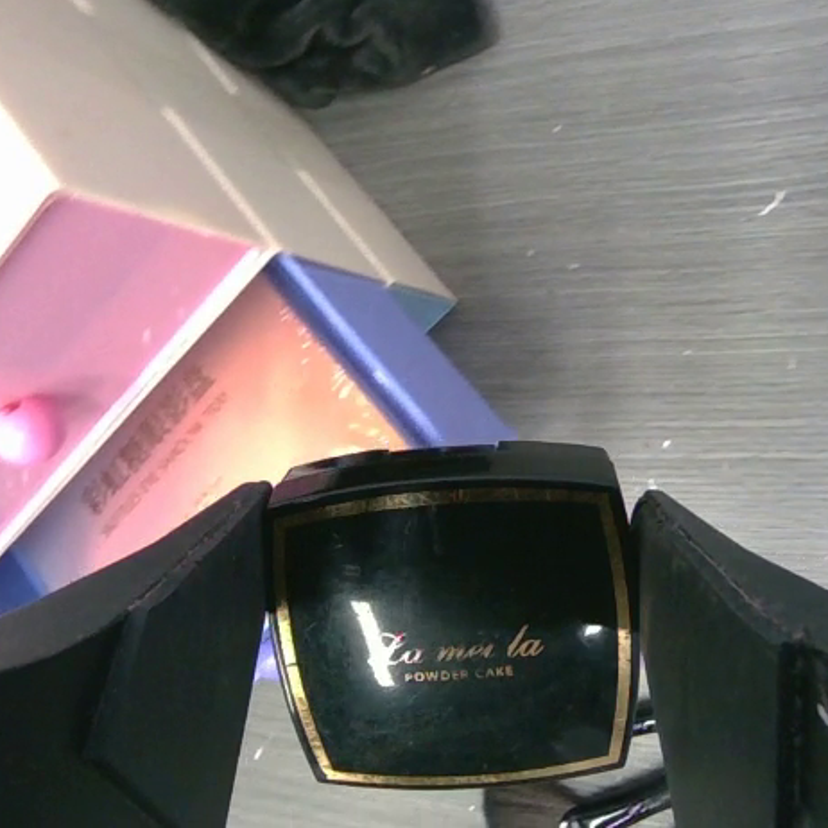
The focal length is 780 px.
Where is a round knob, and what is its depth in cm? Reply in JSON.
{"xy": [24, 438], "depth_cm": 20.2}
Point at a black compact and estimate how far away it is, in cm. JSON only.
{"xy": [450, 554], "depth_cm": 13.0}
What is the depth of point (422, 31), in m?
0.35
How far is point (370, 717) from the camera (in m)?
0.14
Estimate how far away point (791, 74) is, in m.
0.32
